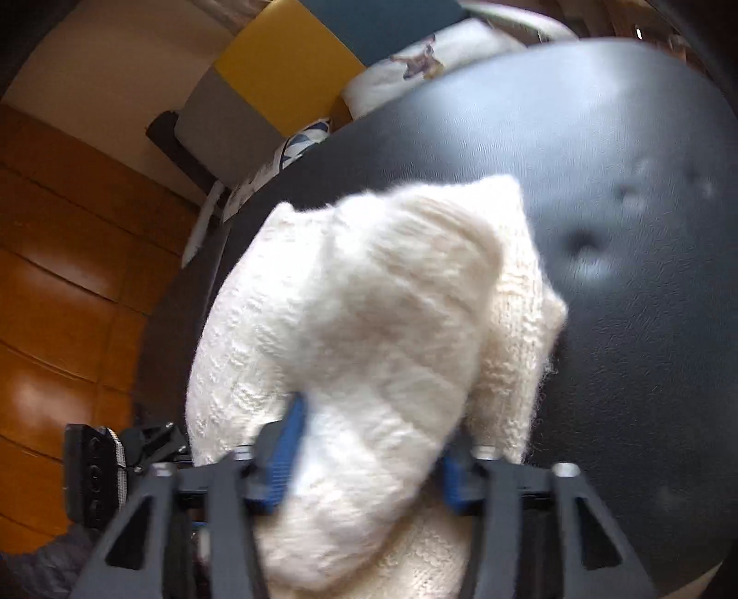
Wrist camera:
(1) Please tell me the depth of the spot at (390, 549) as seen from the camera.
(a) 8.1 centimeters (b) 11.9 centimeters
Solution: (a) 8.1 centimeters
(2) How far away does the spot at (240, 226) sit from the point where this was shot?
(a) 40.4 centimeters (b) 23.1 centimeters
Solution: (a) 40.4 centimeters
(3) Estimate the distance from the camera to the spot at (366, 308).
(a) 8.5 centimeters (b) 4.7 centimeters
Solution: (a) 8.5 centimeters
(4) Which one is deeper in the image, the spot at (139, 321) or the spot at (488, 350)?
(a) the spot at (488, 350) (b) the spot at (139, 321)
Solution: (b) the spot at (139, 321)
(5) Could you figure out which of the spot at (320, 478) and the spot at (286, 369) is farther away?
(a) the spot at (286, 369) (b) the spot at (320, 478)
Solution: (a) the spot at (286, 369)
